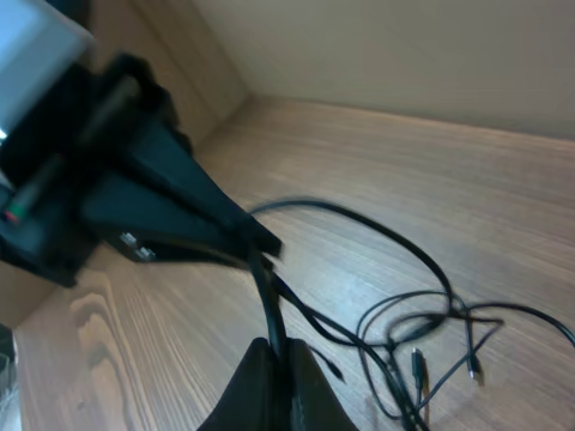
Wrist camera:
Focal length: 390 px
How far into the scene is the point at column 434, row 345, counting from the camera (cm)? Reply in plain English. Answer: It's roughly 39.2 centimeters from the lens.
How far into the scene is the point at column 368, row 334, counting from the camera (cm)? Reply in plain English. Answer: It's roughly 43.4 centimeters from the lens.
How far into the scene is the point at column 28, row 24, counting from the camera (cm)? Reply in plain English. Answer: It's roughly 9.2 centimeters from the lens.
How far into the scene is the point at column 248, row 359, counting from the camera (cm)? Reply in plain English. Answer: It's roughly 7.9 centimeters from the lens.
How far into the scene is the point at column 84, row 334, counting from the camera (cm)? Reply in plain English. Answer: It's roughly 70.5 centimeters from the lens.
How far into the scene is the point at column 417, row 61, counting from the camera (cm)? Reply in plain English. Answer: It's roughly 54.9 centimeters from the lens.
